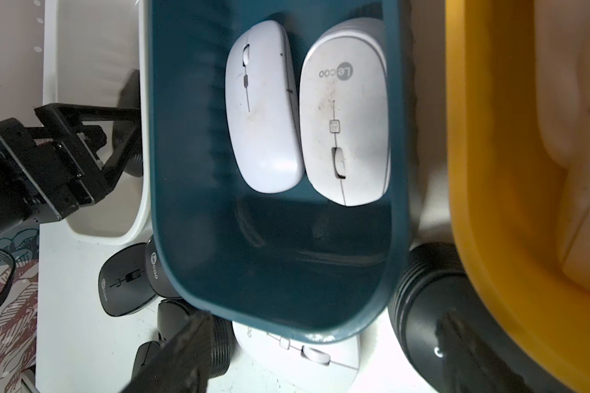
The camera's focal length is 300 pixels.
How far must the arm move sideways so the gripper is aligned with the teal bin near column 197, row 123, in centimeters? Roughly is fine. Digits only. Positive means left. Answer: 9
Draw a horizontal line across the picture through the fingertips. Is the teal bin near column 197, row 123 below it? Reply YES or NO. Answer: NO.
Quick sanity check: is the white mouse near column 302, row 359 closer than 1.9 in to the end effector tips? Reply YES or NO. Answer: NO.
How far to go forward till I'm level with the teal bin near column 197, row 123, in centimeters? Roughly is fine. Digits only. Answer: 14
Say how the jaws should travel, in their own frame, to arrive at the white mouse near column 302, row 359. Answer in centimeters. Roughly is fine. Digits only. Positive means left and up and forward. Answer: 1, -9, 4
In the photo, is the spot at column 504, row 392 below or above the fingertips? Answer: Below.
